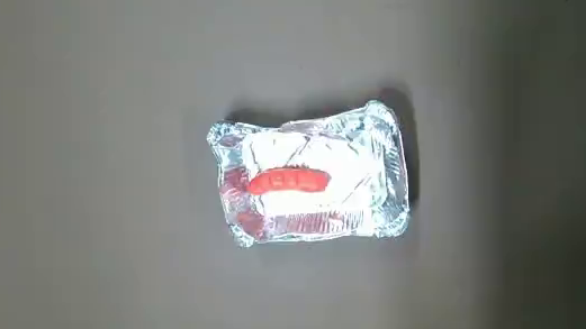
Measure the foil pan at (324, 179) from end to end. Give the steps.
True size ≈ 22.5 cm
Edge pixels: (219, 190), (404, 166)
Apparent size = sqrt((404 - 219)^2 + (190 - 166)^2) = 187 px
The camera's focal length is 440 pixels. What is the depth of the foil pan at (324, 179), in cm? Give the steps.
Depth = focal length * true size / apparent size = 440 * 22.5 / 187 = 52.9 cm
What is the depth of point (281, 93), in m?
0.52
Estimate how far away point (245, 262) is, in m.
0.60
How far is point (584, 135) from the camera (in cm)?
50.6
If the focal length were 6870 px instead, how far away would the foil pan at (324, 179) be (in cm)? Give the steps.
Depth = focal length * true size / apparent size = 6870 * 22.5 / 187 = 826.6 cm
